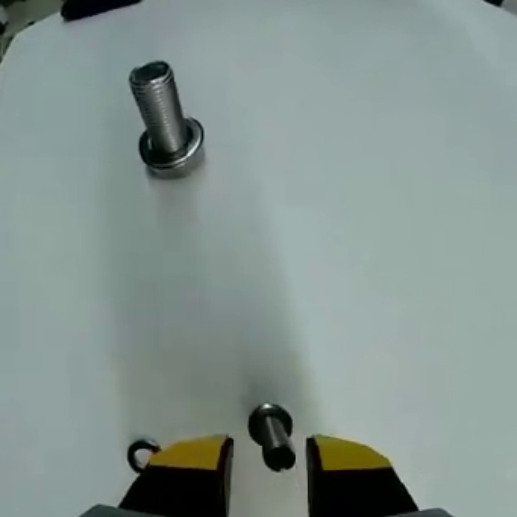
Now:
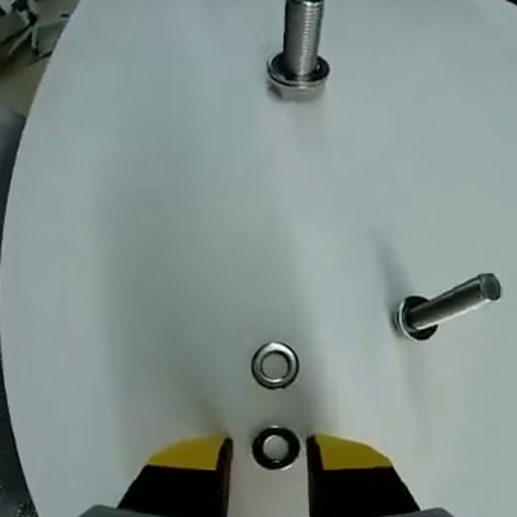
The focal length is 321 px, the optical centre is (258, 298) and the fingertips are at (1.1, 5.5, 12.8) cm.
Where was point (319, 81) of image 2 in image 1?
[190, 153]
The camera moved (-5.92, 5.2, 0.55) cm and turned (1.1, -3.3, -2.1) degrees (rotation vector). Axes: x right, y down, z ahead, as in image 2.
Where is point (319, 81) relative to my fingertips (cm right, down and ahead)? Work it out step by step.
Same point in image 1: (190, 153)
Lens distortion: too large to triangulate
Depth by eye: about 14.9 cm
Right of the camera: about 3.4 cm
Down from the camera: about -12.3 cm
From the fingertips = (right, down, depth) - fingertips = (3.4, -12.3, 14.9) - (1.1, 5.5, 12.8) = (2.3, -17.8, 2.1) cm
Would the fingertips close on that exact spot? no
